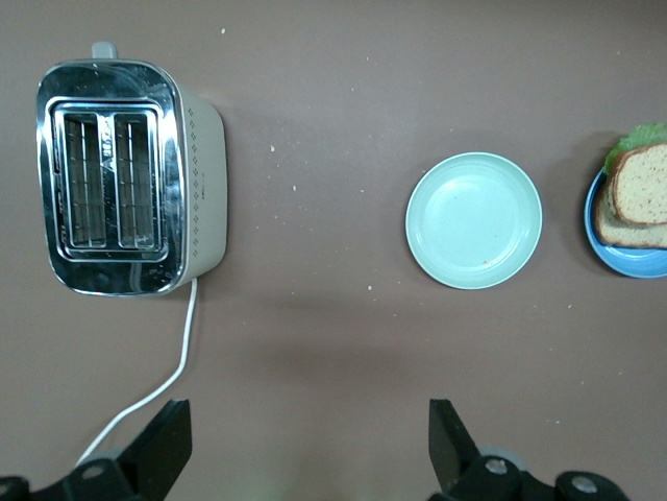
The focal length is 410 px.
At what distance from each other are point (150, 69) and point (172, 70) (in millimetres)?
195

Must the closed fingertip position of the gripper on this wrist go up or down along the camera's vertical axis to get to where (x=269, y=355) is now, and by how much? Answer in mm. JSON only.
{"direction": "down", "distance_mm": 96}

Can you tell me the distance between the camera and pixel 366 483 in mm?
668

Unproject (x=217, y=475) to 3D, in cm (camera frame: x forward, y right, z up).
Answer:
(66.8, -19.9, -36.7)

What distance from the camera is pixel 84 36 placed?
22.65 inches

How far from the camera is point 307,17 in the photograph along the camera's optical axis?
1.868ft

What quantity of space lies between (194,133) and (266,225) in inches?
7.47

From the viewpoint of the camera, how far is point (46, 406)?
653 mm

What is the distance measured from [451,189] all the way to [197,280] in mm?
408

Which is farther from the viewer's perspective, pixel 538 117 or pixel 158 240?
pixel 538 117

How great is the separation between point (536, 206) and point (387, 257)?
22.9 cm

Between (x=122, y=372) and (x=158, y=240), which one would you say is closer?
(x=158, y=240)

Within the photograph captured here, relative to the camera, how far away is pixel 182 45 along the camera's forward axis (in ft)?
1.89

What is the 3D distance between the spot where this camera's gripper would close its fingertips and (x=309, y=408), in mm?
521

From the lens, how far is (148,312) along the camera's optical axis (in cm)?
62.9

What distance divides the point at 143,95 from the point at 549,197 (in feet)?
1.83

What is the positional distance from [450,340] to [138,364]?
498mm

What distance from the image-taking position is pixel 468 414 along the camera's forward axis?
65.0cm

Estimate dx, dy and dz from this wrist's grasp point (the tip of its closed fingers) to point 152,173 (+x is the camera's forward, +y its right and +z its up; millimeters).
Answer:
(254, -181, 147)

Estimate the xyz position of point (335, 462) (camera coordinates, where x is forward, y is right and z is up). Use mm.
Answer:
(663, -3, -343)

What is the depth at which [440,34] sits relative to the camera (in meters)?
0.57

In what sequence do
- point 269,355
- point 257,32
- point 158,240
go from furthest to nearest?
point 269,355
point 257,32
point 158,240

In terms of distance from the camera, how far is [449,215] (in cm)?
59.9

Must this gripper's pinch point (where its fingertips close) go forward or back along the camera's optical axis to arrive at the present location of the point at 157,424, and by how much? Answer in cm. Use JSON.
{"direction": "back", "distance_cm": 3.5}

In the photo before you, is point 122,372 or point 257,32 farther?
point 122,372

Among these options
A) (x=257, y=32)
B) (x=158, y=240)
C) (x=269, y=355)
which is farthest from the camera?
(x=269, y=355)

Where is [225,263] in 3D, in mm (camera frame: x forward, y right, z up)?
(618, -170, -13)
